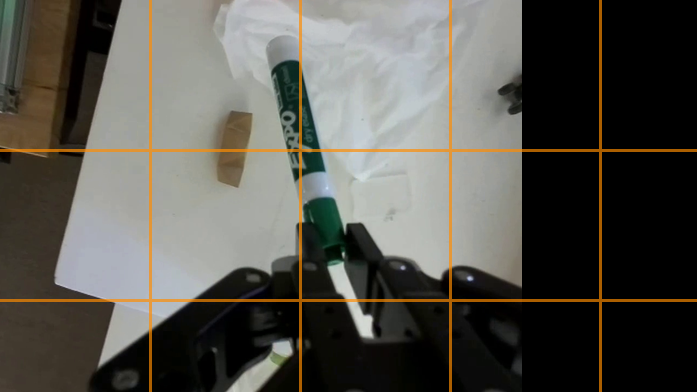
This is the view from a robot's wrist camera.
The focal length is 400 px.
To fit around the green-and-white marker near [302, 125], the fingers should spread 16 mm.
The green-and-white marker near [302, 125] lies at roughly 192 mm from the camera.
